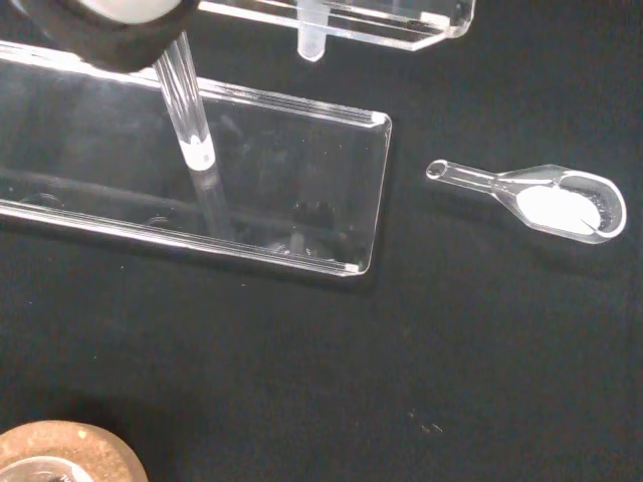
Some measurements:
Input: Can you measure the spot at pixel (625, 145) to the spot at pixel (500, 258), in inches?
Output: approx 4.1 in
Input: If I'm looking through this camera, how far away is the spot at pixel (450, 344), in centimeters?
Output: I'd estimate 31.1 cm.
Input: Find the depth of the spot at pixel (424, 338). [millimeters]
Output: 311 mm.
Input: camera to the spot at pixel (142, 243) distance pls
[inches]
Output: Maybe 12.5 in.
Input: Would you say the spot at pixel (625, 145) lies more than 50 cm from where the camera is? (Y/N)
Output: N
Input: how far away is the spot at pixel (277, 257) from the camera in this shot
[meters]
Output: Estimated at 0.318 m.
